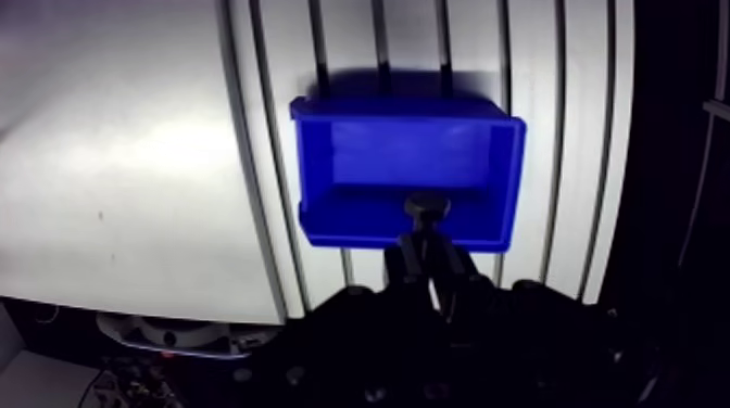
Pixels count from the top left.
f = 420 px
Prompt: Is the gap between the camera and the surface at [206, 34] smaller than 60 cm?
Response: Yep

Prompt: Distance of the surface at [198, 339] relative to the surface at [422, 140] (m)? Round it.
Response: They're about 0.34 m apart.

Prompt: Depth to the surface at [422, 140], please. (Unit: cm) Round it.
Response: Approximately 34 cm.

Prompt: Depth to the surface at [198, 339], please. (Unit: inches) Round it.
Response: 18 in, roughly.

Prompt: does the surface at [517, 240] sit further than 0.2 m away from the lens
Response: Yep

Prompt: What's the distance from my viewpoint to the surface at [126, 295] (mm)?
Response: About 454 mm.

